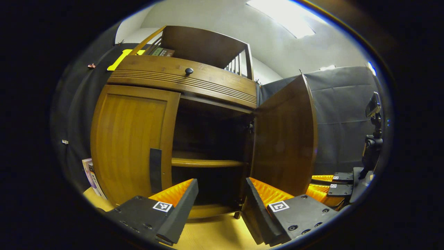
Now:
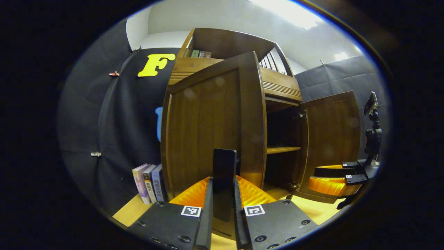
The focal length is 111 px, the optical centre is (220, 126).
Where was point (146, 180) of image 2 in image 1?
[91, 172]
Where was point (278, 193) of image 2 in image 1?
[217, 209]
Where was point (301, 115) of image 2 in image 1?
[251, 125]
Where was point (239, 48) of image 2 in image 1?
[206, 48]
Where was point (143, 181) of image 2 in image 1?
[90, 172]
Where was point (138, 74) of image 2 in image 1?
[108, 68]
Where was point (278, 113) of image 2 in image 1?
[229, 120]
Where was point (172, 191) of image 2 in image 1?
[102, 186]
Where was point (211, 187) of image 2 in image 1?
on the gripper
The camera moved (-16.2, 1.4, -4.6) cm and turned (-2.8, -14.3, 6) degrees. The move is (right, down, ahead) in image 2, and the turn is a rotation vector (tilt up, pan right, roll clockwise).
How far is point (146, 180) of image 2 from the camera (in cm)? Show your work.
Same point in image 1: (91, 172)
Lens distortion: too large to triangulate
Depth ≈ 36.3 cm
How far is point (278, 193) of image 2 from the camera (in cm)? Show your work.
Same point in image 1: (217, 209)
Lens distortion: too large to triangulate
Depth ≈ 42.6 cm
